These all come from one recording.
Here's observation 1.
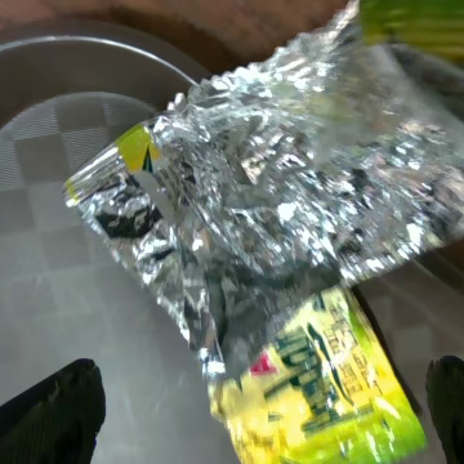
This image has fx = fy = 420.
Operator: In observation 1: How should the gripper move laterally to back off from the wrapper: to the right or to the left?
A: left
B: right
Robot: A
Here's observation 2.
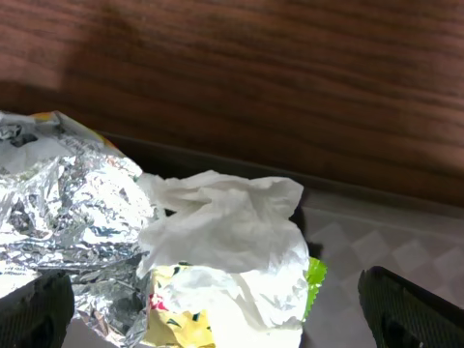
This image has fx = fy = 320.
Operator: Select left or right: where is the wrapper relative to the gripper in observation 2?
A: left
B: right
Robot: A
